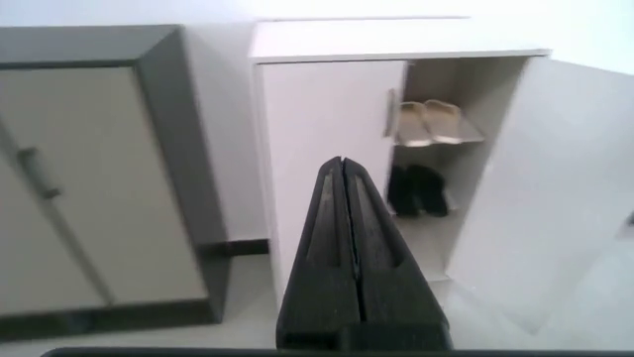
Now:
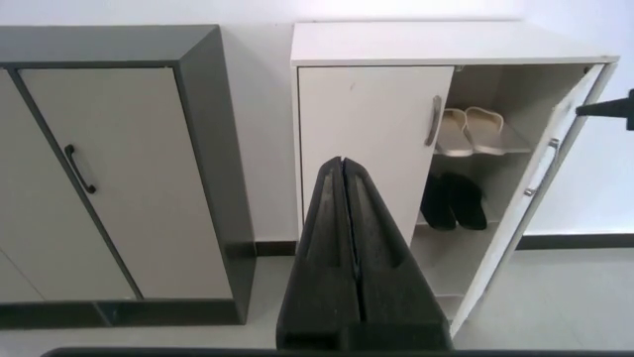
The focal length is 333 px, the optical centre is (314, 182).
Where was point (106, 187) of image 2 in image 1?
[69, 191]
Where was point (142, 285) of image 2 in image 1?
[114, 288]
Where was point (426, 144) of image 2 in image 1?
[384, 135]
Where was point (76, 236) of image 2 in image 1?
[39, 243]
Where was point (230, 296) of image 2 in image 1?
[206, 295]
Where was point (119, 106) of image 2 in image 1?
[78, 107]
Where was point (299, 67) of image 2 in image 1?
[260, 64]
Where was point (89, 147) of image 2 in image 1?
[48, 150]
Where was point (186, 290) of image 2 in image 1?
[159, 292]
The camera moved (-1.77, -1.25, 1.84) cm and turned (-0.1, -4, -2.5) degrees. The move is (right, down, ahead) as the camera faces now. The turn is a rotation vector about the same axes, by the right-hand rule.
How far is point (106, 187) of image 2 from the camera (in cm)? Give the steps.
Same point in image 1: (69, 191)
Lens distortion: small
Without the rotation = (69, 191) rotated by (0.1, 4, 2.5) degrees = (103, 180)
Parallax in y = 180 - 187 = -7 px, too small to triangulate
Estimated depth ~ 60.2 cm
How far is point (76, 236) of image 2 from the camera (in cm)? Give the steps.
Same point in image 1: (39, 243)
Lens distortion: small
Without the rotation = (39, 243) rotated by (0.1, 4, 2.5) degrees = (74, 228)
Parallax in y = 228 - 236 = -8 px, too small to triangulate
Estimated depth ~ 68.5 cm
